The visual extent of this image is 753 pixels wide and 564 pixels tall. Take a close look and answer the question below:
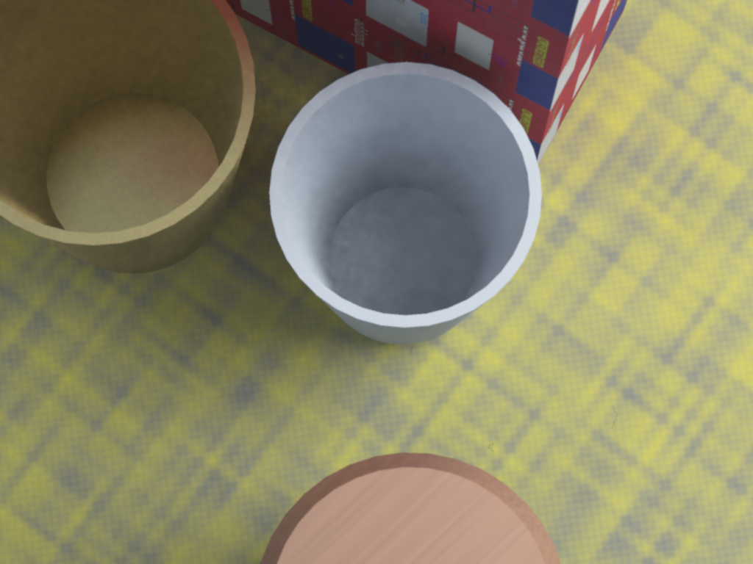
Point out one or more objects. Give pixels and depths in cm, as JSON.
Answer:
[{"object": "cup", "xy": [122, 125], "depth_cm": 71.6}]

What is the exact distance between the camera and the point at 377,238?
71.0 centimetres

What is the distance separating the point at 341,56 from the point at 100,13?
77 millimetres

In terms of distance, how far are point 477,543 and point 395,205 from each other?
5.92 inches

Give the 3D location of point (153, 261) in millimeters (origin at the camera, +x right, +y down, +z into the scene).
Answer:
(-61, -6, 682)

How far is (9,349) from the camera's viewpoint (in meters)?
0.708

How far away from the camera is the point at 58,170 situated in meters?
0.713

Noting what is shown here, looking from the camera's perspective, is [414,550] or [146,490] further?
[146,490]

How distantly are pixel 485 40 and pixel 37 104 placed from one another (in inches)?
5.51

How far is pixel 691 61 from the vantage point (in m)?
0.724

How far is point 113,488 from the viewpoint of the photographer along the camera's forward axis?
0.700 m

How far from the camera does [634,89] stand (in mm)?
722

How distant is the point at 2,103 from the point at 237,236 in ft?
0.276

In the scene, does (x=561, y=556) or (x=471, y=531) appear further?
(x=561, y=556)

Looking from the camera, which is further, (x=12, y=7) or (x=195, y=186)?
(x=195, y=186)

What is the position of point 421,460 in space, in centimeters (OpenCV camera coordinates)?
(1.1, 4.2, 59.3)

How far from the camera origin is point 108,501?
0.700 meters

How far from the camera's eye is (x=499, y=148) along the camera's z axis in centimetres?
64.6
